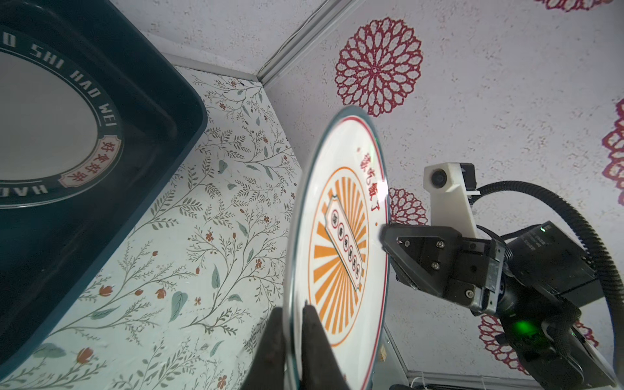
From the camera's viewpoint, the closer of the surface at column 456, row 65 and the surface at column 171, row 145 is the surface at column 171, row 145.
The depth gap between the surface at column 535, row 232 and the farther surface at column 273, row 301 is 0.173 m.
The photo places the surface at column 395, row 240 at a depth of 0.215 m.
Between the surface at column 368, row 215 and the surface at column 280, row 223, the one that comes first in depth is the surface at column 368, row 215.
